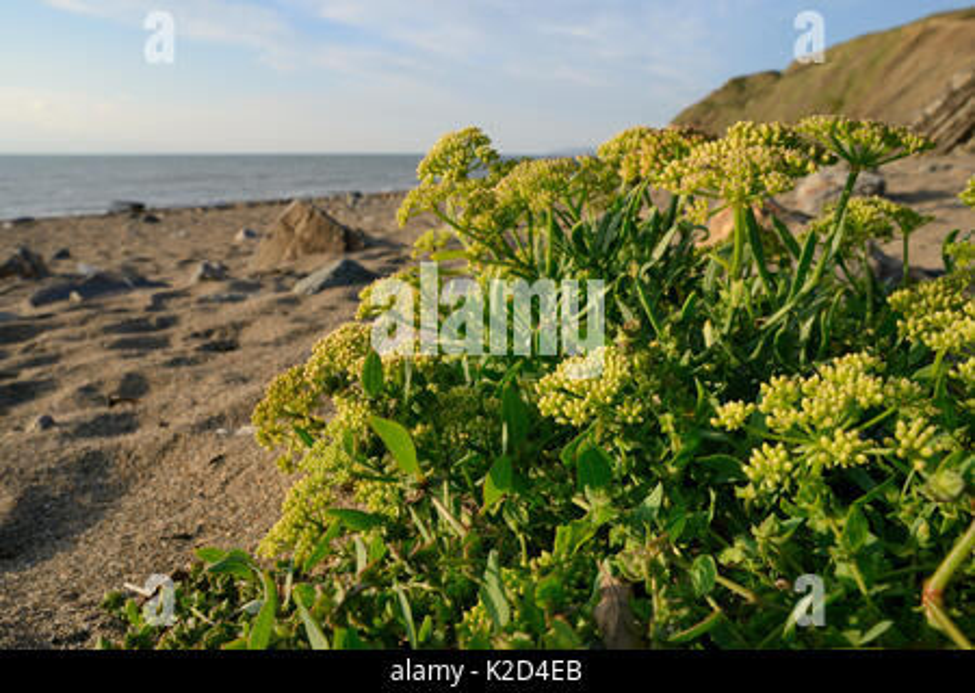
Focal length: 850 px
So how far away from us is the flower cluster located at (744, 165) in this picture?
30.5 cm.
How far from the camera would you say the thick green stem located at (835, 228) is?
33.1 cm.
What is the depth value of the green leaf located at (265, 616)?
25.6 cm.
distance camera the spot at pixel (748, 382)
34.2 cm.
